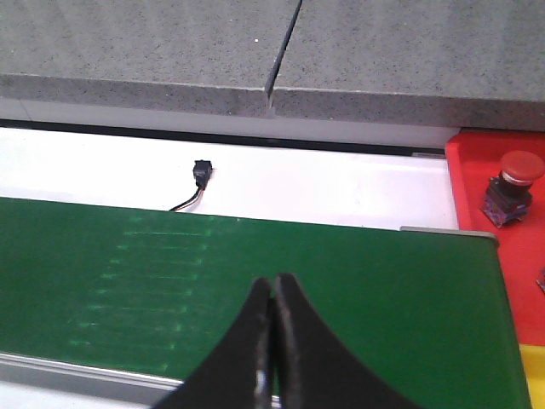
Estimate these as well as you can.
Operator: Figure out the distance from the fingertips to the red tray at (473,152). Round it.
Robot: The red tray at (473,152) is 18 inches away.
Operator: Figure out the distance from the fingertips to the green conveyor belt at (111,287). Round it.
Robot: The green conveyor belt at (111,287) is 10 inches away.
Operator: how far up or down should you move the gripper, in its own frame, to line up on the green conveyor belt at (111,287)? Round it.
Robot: The TCP, moving up or down in the gripper's own frame to center on the green conveyor belt at (111,287), needs to go 5 inches down.
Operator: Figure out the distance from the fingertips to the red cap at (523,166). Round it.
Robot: The red cap at (523,166) is 14 inches away.
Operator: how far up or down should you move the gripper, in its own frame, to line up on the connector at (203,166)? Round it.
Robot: For the arm to point straight at the connector at (203,166), its up/down shift in the gripper's own frame is 3 inches down.
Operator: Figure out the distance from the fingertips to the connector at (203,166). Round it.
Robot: The connector at (203,166) is 16 inches away.
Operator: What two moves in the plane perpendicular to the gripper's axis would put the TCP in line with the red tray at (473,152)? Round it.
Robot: In the tool frame, pointing the fingers straight at the red tray at (473,152) calls for a shift of 9 inches right and 2 inches down.
